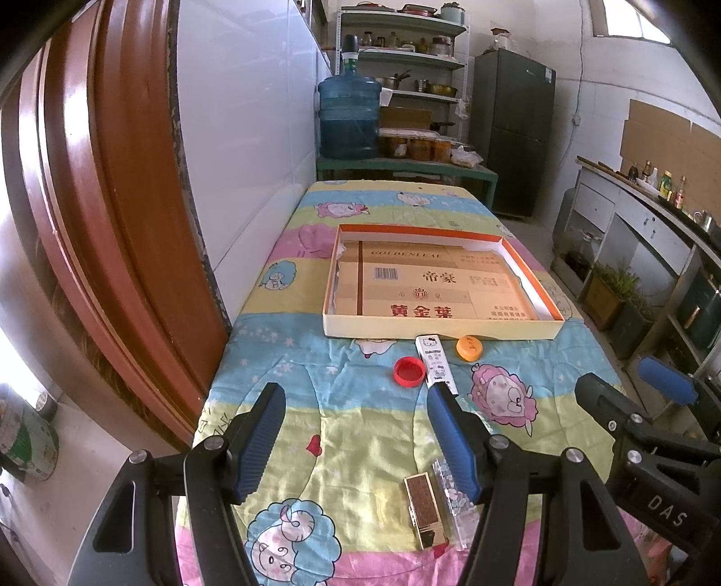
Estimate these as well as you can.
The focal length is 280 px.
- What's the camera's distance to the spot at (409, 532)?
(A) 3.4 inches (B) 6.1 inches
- B
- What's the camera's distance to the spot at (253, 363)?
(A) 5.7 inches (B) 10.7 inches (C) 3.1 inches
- B
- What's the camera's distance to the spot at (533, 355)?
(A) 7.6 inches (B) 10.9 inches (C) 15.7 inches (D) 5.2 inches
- B
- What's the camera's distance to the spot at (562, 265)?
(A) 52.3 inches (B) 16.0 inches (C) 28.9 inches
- A
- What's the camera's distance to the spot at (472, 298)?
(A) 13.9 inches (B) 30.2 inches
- A
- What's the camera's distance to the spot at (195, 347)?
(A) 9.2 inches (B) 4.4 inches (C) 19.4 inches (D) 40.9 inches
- A
